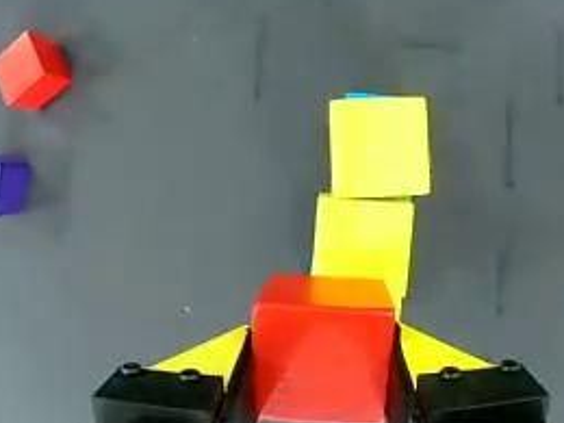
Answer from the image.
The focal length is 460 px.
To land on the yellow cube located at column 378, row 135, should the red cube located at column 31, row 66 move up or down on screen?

Down.

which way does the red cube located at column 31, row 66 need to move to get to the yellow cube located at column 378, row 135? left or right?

Right.

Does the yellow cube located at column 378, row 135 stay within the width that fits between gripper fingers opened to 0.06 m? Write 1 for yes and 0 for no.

1

